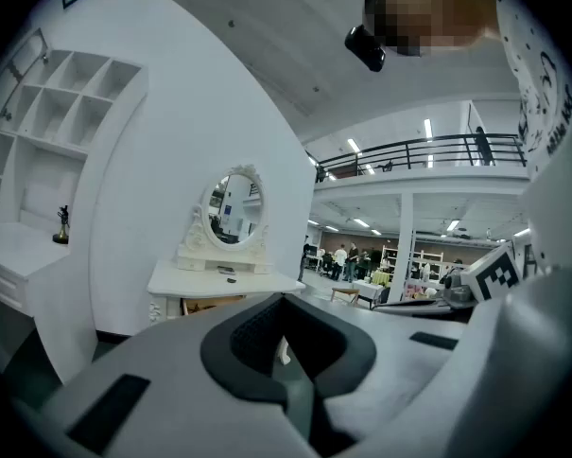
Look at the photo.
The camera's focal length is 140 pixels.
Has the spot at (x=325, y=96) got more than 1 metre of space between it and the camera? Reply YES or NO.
YES
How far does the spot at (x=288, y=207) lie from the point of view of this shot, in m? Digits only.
1.47
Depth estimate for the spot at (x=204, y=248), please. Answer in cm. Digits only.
93
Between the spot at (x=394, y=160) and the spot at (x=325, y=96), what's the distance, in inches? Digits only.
113
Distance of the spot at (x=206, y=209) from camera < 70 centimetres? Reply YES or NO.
NO
